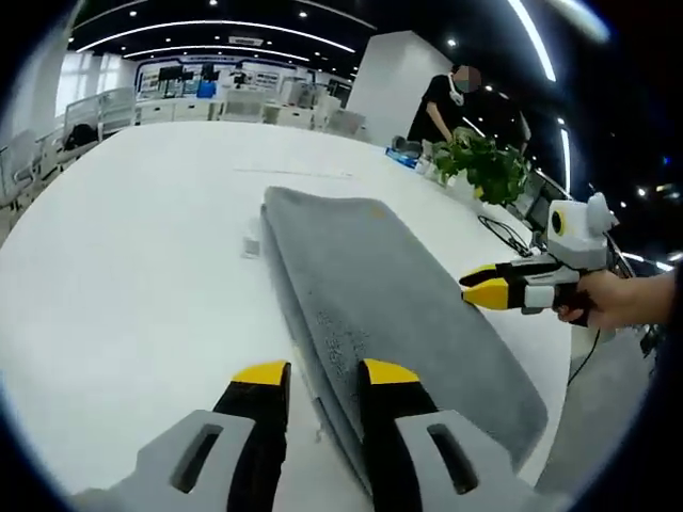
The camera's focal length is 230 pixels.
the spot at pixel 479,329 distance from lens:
18 cm
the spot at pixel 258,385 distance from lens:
8 cm
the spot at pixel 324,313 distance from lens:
15 cm
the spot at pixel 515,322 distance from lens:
25 cm
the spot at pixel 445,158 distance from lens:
68 cm
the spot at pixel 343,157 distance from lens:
62 cm
